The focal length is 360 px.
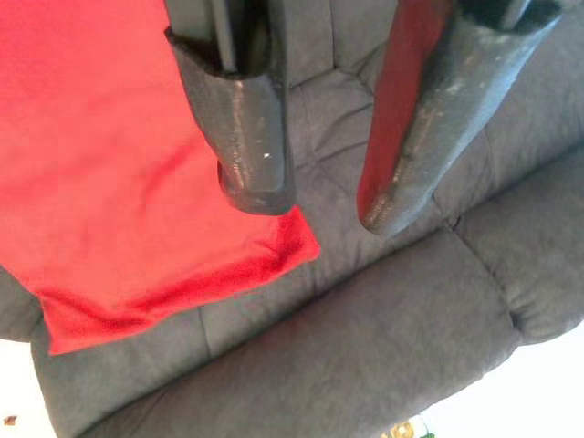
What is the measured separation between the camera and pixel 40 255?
0.418m

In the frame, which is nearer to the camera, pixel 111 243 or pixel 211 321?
pixel 111 243

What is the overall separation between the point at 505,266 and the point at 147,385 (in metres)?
0.545

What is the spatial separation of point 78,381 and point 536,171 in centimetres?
76.4

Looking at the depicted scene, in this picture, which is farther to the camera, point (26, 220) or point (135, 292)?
point (135, 292)

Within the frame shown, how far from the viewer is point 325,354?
1.577 feet

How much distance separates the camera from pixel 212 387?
49.1cm

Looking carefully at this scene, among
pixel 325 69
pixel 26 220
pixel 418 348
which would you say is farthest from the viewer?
pixel 325 69

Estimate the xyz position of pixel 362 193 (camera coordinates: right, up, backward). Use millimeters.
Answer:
(18, 8, -97)

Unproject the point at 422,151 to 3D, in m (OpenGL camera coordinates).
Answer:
(0.022, 0.012, -0.062)

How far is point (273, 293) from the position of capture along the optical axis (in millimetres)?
534

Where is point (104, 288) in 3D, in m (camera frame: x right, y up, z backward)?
(-0.250, -0.084, -0.466)

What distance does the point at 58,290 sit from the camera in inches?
18.28

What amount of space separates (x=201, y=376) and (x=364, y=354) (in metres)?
0.230

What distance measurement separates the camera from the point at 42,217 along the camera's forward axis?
38.8 cm

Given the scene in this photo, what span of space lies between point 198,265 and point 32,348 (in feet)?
1.048

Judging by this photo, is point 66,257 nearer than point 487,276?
Yes

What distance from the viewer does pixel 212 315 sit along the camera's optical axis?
0.526 metres

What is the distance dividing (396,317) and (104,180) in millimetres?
402

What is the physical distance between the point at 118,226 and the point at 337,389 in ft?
1.122

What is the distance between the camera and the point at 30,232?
15.52 inches

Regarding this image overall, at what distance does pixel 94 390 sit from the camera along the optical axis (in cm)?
51.3

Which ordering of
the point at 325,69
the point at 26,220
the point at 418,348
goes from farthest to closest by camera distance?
the point at 325,69, the point at 418,348, the point at 26,220
